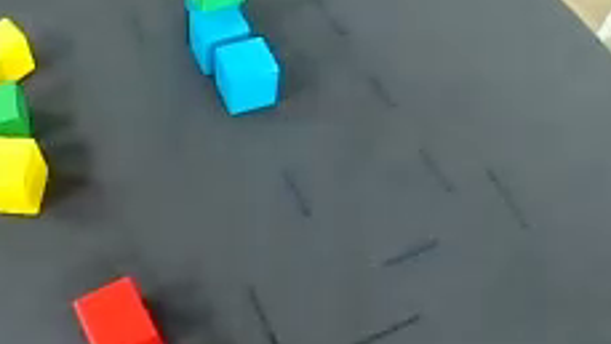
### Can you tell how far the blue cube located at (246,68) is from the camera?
313 mm

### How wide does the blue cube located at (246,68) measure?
37 mm

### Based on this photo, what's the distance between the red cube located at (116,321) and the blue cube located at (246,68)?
159 mm

